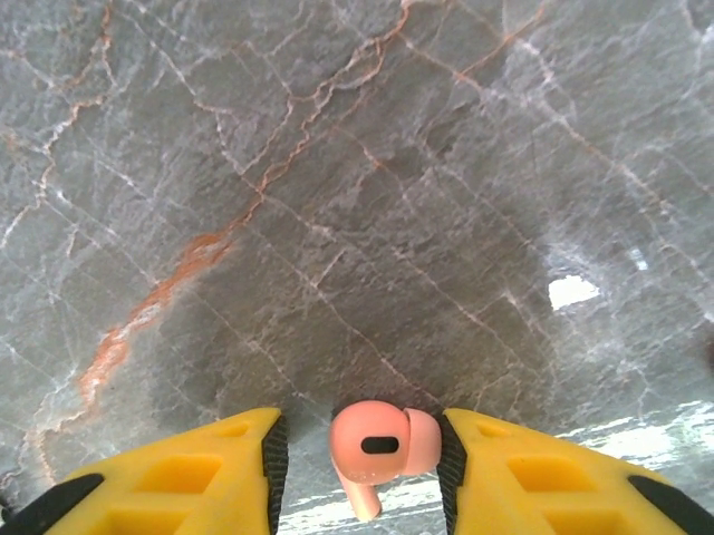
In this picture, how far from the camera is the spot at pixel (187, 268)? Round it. About 8 centimetres from the camera.
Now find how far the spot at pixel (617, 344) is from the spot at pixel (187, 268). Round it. 8 centimetres
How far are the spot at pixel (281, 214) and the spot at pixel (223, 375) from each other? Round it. Roughly 4 centimetres in a straight line.
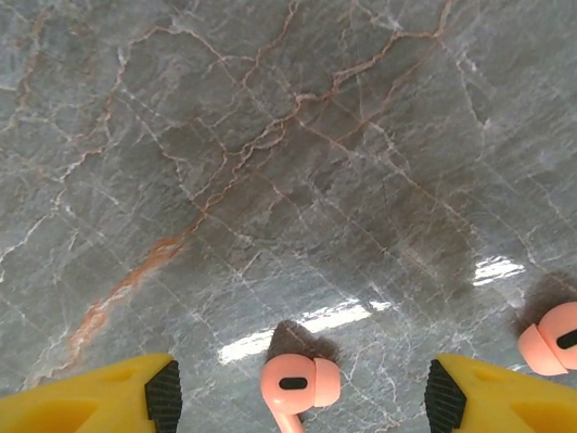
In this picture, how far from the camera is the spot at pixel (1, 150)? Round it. About 11 centimetres from the camera.
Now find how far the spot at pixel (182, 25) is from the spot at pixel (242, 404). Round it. 11 centimetres
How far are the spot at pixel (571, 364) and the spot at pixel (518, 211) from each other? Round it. Roughly 4 centimetres in a straight line.
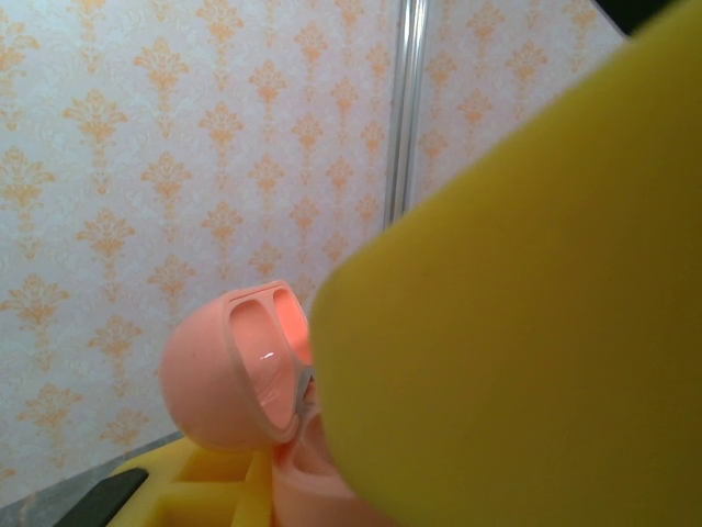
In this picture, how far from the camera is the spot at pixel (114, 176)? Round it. About 47 centimetres from the camera.
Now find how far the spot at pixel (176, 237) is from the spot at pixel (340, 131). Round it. 31 centimetres
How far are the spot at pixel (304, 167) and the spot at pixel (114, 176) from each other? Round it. Roughly 27 centimetres in a straight line.
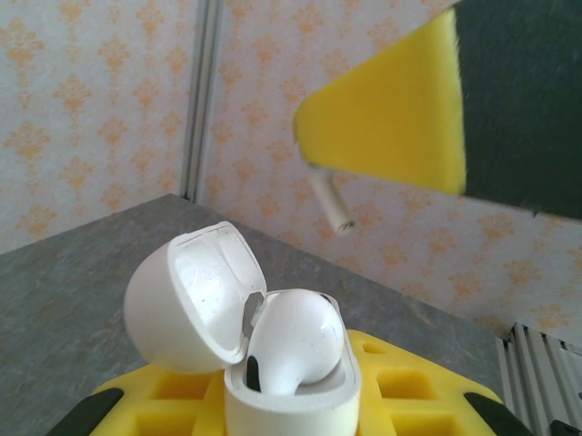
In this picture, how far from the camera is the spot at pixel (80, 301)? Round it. About 47 centimetres from the camera.
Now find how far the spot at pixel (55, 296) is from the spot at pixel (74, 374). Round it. 13 centimetres
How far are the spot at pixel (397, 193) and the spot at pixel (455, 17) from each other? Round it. Roughly 62 centimetres in a straight line.
